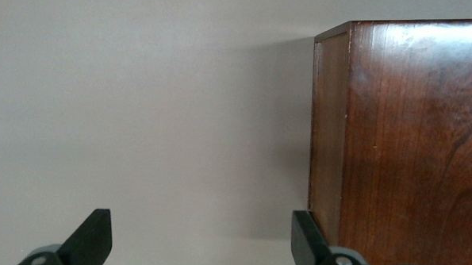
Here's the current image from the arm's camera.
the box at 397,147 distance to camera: 0.372m
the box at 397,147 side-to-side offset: right 0.225m
